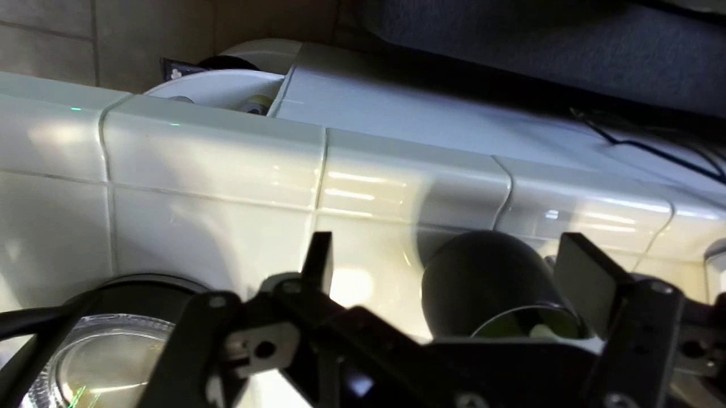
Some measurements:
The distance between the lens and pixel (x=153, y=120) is 0.294 meters.
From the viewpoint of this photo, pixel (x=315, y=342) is 0.095 meters away.
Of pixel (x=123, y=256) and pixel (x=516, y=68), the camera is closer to pixel (x=123, y=256).
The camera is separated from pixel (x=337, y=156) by 0.316 meters.
